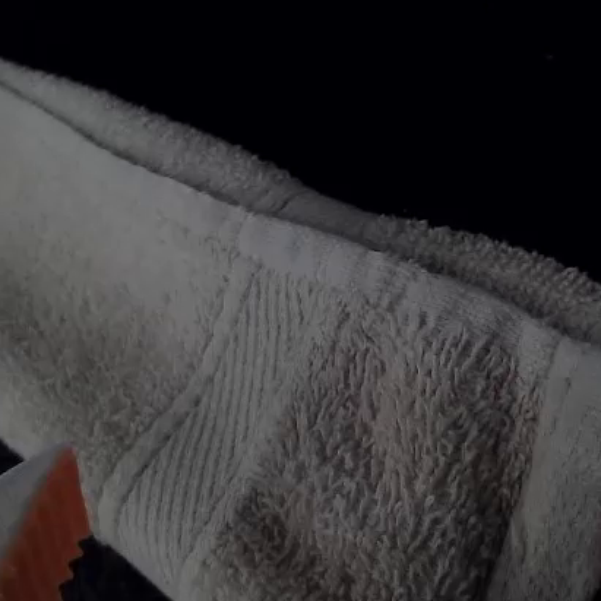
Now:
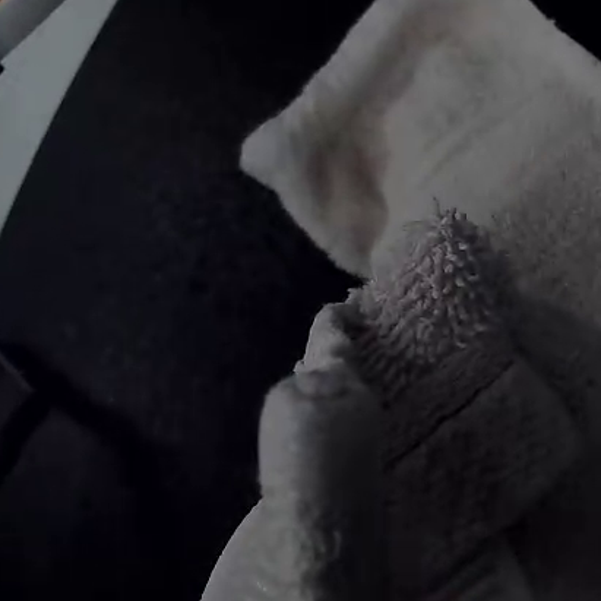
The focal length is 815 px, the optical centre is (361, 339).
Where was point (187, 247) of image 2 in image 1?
out of view
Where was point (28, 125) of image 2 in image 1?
out of view
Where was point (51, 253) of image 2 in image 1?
out of view
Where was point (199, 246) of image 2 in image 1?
out of view
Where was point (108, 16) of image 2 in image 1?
out of view
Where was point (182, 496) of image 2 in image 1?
out of view
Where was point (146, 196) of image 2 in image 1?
out of view
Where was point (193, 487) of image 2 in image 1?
out of view
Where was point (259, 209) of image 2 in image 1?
out of view
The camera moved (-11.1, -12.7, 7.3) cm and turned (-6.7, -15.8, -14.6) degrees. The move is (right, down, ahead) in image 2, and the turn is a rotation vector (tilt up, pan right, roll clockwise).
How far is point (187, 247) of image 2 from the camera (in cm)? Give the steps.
In image 1: out of view, so can't triangulate
Estimated depth ≈ 34.1 cm
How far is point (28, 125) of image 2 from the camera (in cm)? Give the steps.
In image 1: out of view, so can't triangulate
Estimated depth ≈ 54.0 cm
